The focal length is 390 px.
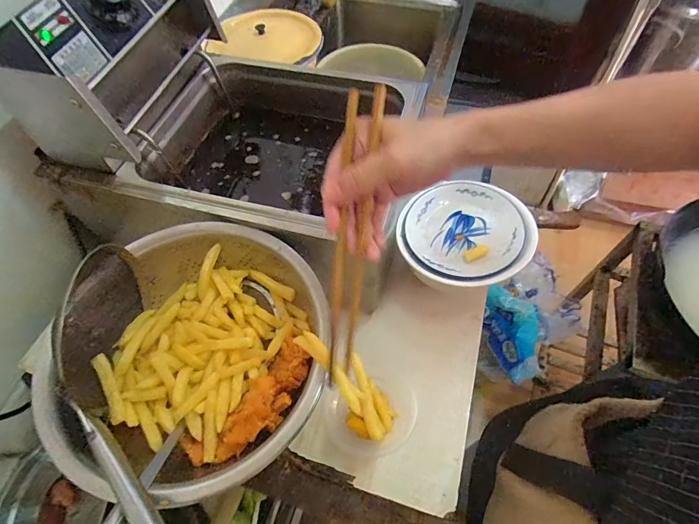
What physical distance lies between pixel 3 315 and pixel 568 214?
0.813m

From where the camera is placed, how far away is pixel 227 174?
22.23 inches

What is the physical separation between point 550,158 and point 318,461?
396mm

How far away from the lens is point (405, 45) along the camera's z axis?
119.5 centimetres

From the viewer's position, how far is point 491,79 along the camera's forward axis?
4.753 ft

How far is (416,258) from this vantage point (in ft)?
1.581

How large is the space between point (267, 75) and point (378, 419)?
504 mm

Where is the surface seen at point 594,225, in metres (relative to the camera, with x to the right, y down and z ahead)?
(0.930, -0.138, 1.475)

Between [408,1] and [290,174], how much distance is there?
826 millimetres

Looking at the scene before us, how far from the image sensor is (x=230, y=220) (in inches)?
17.49

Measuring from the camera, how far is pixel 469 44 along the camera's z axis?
1.345 metres

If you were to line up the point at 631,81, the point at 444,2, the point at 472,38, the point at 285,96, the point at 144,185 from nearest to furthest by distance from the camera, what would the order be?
the point at 631,81 < the point at 144,185 < the point at 285,96 < the point at 444,2 < the point at 472,38

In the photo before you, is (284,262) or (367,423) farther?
(284,262)

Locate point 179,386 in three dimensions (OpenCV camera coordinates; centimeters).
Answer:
(-16.8, 12.4, 39.1)

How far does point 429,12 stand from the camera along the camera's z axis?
109.4cm

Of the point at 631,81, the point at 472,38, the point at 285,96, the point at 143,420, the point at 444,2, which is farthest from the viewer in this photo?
the point at 472,38

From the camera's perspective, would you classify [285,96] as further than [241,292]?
Yes

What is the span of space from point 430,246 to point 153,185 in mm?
345

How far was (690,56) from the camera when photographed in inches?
48.38

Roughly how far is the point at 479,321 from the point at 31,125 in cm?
59.8

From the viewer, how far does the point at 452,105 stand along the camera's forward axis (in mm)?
821

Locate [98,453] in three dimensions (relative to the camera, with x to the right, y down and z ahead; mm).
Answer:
(-194, 148, 306)

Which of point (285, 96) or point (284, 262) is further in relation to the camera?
point (285, 96)
